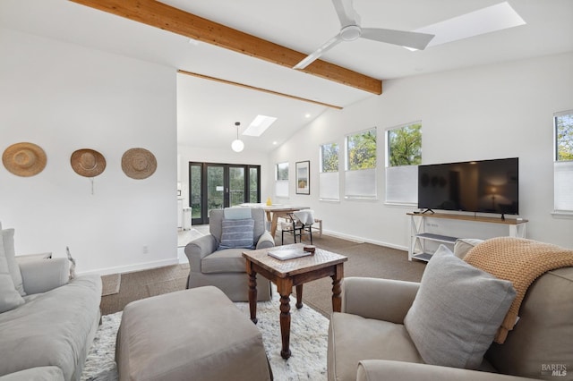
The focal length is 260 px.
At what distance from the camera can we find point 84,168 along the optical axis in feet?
11.1

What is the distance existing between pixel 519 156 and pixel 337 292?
3213 millimetres

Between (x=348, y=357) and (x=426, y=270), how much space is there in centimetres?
57

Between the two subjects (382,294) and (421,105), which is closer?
(382,294)

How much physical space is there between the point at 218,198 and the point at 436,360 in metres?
7.83

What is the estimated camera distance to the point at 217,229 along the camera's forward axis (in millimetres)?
3062

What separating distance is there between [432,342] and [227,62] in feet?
13.6

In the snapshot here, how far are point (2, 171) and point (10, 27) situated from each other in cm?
168

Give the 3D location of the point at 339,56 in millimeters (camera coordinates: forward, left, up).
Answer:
(3836, -792, 1989)

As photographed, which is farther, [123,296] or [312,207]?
[312,207]

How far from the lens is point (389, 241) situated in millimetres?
4898

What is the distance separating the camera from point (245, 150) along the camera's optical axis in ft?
28.2

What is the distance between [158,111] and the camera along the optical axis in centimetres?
385

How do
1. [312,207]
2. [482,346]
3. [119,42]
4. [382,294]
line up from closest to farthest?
[482,346], [382,294], [119,42], [312,207]

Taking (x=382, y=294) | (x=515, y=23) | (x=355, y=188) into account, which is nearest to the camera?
(x=382, y=294)

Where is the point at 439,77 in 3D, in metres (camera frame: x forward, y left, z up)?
(4.11, -2.43, 1.80)

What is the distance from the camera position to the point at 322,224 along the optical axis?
21.8ft

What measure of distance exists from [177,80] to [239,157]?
414cm

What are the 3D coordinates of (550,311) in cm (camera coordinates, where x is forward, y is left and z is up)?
(87, -88, -41)

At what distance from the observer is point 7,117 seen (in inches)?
119

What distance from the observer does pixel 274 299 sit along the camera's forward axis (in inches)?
106

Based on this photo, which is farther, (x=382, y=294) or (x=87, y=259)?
(x=87, y=259)

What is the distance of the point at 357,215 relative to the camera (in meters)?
5.61
